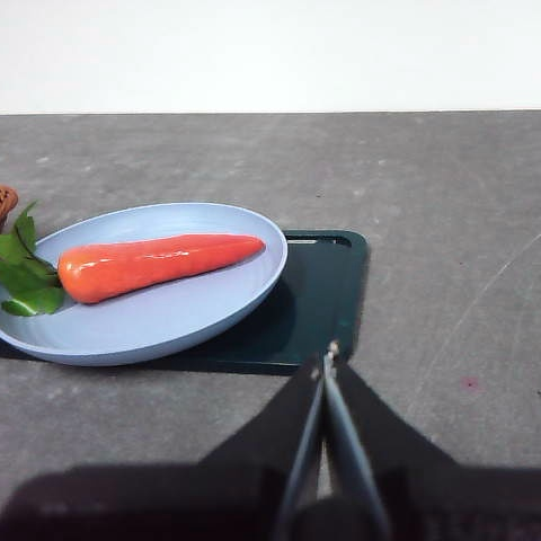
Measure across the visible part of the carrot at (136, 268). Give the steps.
True span ≈ 12.7 cm
Opposite edges: (60, 277), (248, 256)
Span in the image = √((248 - 60)² + (277 - 256)²) = 189 px
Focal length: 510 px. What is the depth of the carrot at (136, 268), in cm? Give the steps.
Distance from the camera = focal length · true span / span in the image = 510 · 12.7 / 189 = 34.3 cm
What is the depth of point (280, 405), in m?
0.099
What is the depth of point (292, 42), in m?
0.708
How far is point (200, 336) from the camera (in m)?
0.297
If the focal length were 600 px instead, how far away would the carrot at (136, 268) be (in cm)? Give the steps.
Distance from the camera = focal length · true span / span in the image = 600 · 12.7 / 189 = 40.3 cm
